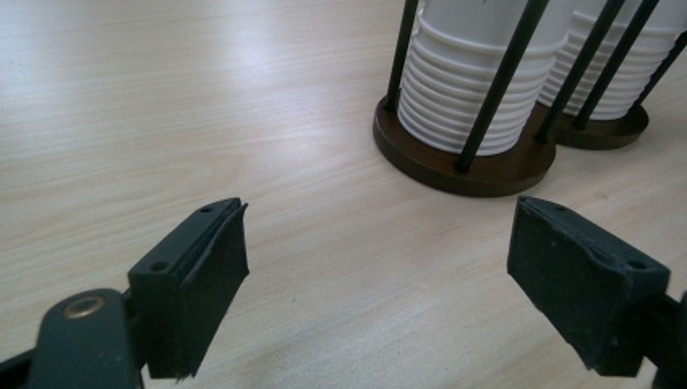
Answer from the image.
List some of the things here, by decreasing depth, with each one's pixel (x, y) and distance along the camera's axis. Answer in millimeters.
- white ribbed cup: [668, 20]; 187 mm
- white ribbed cup: [459, 47]; 154 mm

